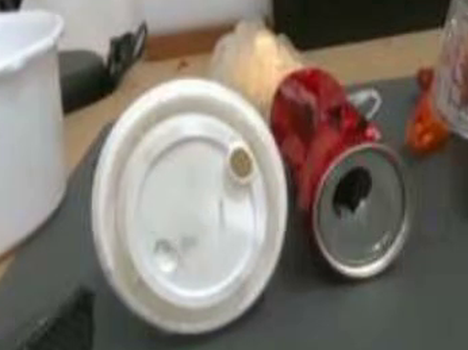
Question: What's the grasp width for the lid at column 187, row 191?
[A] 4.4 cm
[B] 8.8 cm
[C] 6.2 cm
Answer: B

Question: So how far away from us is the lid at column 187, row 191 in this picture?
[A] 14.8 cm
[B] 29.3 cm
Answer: B

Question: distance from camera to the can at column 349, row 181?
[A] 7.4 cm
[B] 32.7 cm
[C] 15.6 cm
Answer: B

